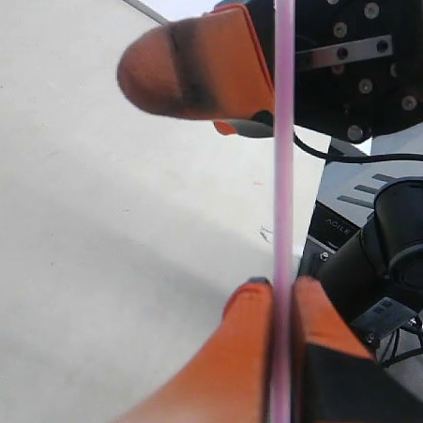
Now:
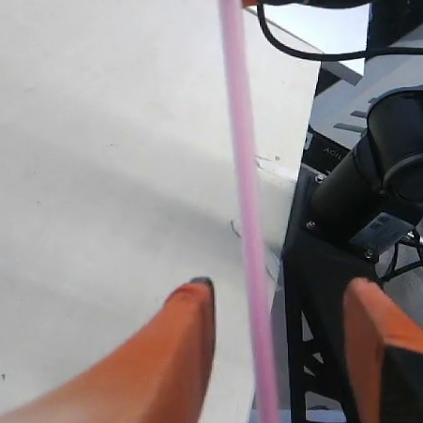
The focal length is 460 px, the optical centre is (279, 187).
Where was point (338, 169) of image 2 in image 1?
[343, 249]
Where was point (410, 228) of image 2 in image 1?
[413, 314]
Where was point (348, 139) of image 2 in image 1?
[351, 212]
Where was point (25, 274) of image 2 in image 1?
[31, 337]
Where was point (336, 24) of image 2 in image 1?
hidden
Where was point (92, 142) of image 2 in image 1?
[109, 207]
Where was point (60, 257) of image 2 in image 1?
[66, 321]
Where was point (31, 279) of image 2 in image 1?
[36, 342]
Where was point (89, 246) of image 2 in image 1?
[96, 311]
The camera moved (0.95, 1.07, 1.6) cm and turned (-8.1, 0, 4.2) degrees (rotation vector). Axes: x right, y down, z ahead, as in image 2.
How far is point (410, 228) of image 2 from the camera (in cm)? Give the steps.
Match in image 1: (413, 314)
Lens distortion: small
With the camera's turn undone = (413, 314) rotated by (8.1, 0, -4.2) degrees = (416, 236)
Disparity in y = 236 - 228 = 8 px, too small to triangulate
Depth ~ 50.3 cm
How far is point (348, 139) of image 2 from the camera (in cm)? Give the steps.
Match in image 1: (351, 212)
Lens distortion: small
With the camera's turn undone = (351, 212) rotated by (8.1, 0, -4.2) degrees = (350, 142)
Disparity in y = 142 - 139 = 3 px, too small to triangulate
Depth ~ 202.8 cm
